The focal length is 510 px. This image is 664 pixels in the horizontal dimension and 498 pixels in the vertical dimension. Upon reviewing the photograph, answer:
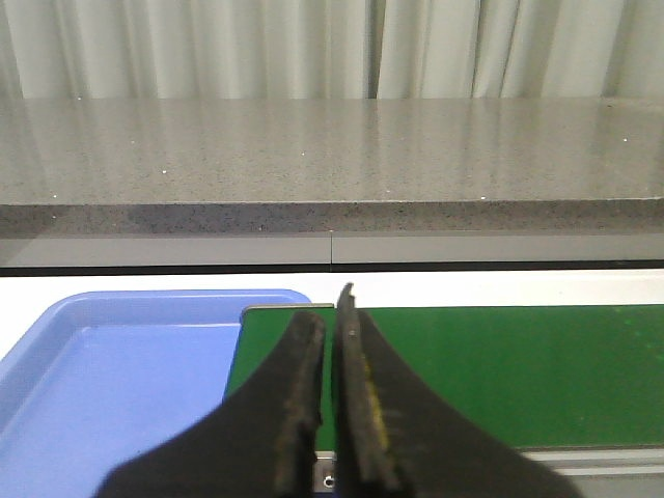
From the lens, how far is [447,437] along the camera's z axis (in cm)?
6.8

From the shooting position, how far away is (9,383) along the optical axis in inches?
16.66

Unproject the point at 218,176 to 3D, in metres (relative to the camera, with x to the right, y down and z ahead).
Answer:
(-0.151, -0.064, 0.669)

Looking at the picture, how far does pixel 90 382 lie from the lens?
45.3cm

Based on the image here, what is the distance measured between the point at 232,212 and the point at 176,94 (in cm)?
64.2

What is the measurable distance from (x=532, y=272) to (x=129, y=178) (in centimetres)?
52.1

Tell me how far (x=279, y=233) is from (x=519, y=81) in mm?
774

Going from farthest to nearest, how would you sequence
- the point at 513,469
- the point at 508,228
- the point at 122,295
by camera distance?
the point at 508,228 → the point at 122,295 → the point at 513,469

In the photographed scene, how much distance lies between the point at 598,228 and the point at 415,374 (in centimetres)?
58.7

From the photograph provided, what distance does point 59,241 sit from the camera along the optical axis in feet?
1.99

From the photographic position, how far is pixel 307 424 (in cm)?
7.8

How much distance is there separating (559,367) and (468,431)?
33.7 centimetres

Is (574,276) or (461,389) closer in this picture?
(461,389)

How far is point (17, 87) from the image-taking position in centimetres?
111.9

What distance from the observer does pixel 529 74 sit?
112.1 cm

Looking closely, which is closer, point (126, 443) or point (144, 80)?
point (126, 443)

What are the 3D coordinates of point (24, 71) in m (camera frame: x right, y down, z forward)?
(-0.664, -0.333, 1.103)

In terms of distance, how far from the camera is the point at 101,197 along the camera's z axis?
600 millimetres

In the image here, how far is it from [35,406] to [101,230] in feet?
0.75

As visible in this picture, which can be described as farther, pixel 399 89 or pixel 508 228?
pixel 399 89

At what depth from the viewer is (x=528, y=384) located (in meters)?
0.35

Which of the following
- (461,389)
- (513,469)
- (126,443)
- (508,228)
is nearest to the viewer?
(513,469)

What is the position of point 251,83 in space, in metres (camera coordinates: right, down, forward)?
(-0.178, -0.312, 1.116)
